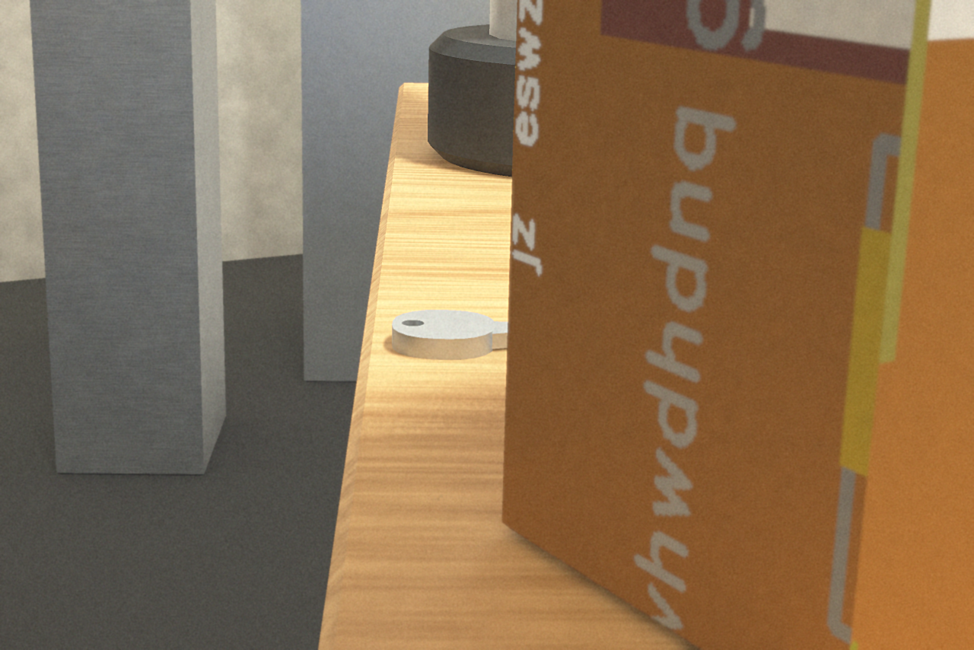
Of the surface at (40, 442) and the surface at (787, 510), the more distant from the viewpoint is the surface at (40, 442).
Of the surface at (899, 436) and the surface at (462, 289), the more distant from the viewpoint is the surface at (462, 289).
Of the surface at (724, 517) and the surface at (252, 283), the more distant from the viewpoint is the surface at (252, 283).
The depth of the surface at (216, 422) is 84.9 in.
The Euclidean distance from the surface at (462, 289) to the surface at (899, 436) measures 6.8 in.
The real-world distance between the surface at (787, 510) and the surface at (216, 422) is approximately 80.7 in.
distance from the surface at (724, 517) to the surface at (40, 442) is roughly 82.4 in
